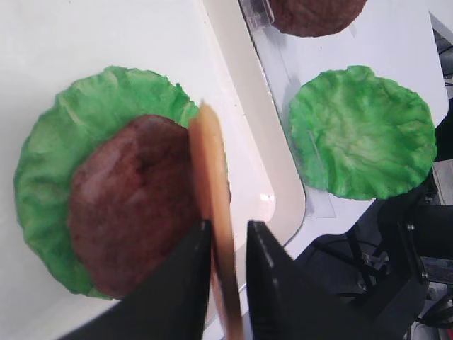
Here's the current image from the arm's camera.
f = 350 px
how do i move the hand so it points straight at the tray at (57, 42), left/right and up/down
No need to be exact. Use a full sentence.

To aim the arm at the tray at (57, 42), jog it 4 inches to the left and 2 inches up.

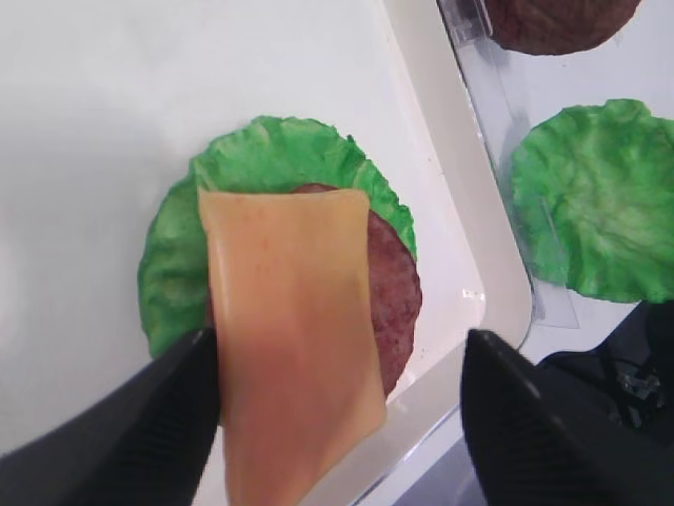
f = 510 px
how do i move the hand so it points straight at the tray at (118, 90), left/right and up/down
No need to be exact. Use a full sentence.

To aim the arm at the tray at (118, 90), jog it 3 inches to the left and 2 inches up.

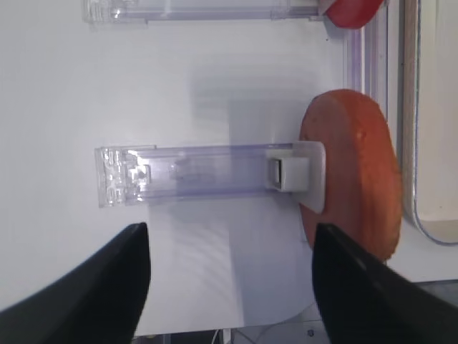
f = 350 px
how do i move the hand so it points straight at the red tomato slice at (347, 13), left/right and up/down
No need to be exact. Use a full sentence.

To aim the arm at the red tomato slice at (347, 13), jog it 2 inches to the right and 3 inches up.

